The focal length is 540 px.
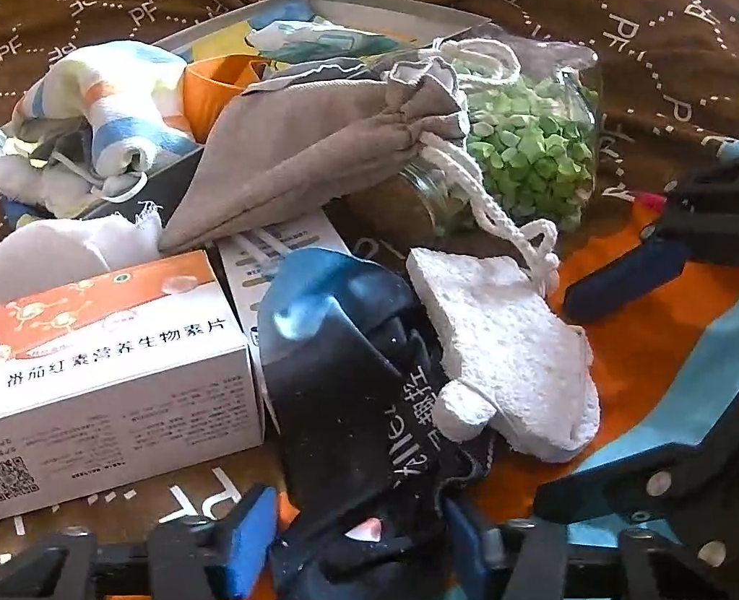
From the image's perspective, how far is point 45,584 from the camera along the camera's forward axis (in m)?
0.068

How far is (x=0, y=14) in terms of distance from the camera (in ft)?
1.501

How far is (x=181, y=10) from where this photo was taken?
1.676 ft

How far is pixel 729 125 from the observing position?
0.285 m

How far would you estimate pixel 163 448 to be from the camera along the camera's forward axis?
0.166 metres

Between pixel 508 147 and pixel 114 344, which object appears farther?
pixel 508 147

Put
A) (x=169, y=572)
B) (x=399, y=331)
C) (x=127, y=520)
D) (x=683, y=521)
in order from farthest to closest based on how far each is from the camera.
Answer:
(x=399, y=331)
(x=127, y=520)
(x=683, y=521)
(x=169, y=572)

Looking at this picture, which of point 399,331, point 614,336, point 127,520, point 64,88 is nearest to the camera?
point 127,520

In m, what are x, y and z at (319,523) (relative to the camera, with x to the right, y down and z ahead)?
(-0.014, 0.063, 0.142)

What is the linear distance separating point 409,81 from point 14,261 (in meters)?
0.188

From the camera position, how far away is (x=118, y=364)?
15.5 centimetres

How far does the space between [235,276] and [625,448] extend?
0.166 m

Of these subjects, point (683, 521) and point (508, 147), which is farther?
point (508, 147)

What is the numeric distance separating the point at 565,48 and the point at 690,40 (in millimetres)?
132

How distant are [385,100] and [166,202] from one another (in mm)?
119

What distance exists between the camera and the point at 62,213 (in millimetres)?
263

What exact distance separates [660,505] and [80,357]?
176 millimetres

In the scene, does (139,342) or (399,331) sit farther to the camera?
(399,331)

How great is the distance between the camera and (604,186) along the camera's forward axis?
0.946ft

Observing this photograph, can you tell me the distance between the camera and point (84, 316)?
17.8cm

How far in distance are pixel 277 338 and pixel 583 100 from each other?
0.195 metres

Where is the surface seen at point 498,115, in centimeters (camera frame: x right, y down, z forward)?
(6.7, -9.8, 26.8)

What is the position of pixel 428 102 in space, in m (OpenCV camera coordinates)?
(0.023, -0.079, 0.205)
